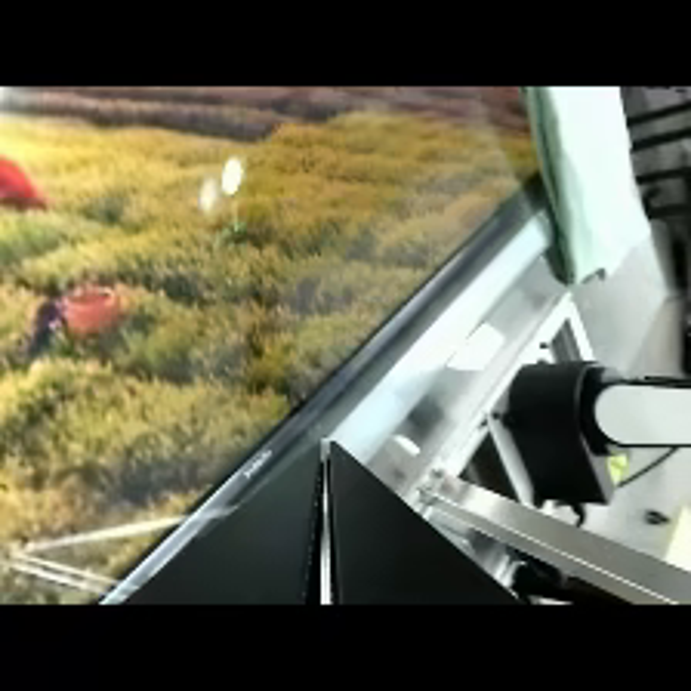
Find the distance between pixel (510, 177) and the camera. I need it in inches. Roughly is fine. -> 32
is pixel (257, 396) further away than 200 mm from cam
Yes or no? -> yes
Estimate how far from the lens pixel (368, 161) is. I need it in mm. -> 637
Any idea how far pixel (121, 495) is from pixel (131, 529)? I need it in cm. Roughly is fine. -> 2
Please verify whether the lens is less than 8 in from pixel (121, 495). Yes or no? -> no
